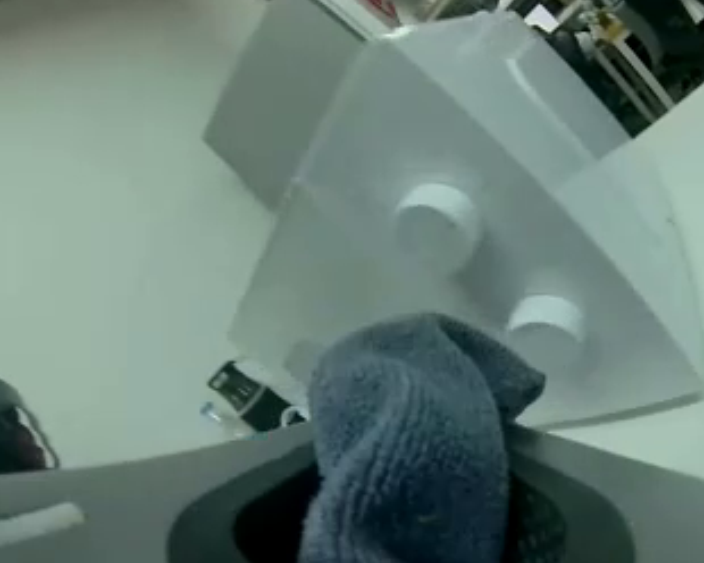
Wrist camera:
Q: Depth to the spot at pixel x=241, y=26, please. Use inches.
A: 50.1 in
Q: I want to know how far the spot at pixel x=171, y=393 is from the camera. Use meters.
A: 0.742 m
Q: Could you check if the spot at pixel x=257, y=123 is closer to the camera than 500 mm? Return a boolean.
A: false
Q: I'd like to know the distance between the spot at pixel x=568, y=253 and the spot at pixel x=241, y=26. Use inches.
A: 66.5 in
